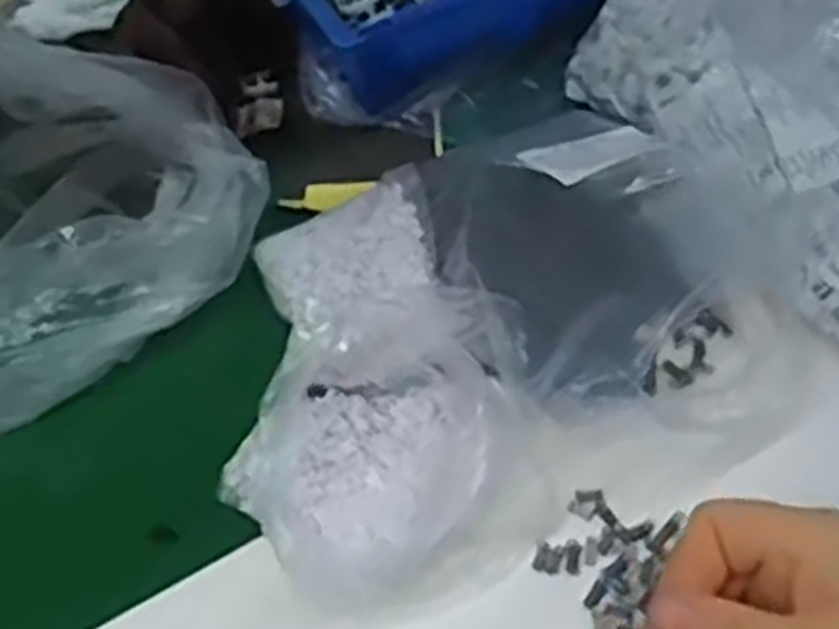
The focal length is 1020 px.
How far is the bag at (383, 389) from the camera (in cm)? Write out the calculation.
Edges: (391, 174), (391, 602)
True size ≈ 19.1 cm
Size in the image = 602 - 174 = 428 px
Depth = focal length * true size / size in the image = 1020 * 19.1 / 428 = 45.5 cm
